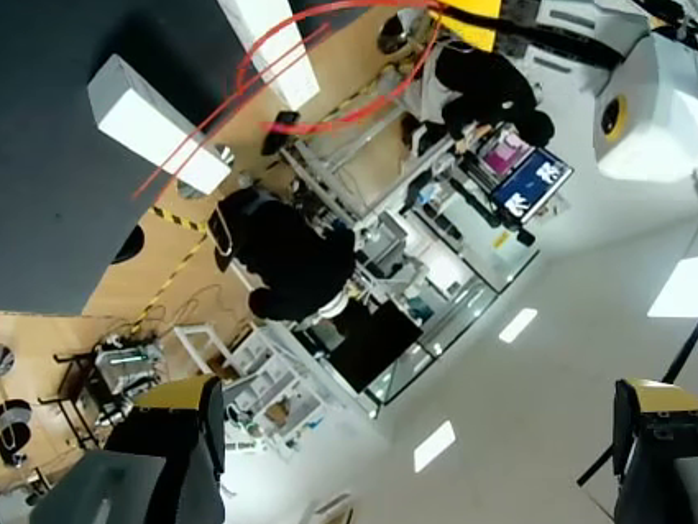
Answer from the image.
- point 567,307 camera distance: 132.3 inches.
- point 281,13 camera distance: 14.3 inches.
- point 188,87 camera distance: 18.8 inches.
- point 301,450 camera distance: 180.3 inches.
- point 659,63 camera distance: 3.6 inches.
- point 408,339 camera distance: 87.8 inches.
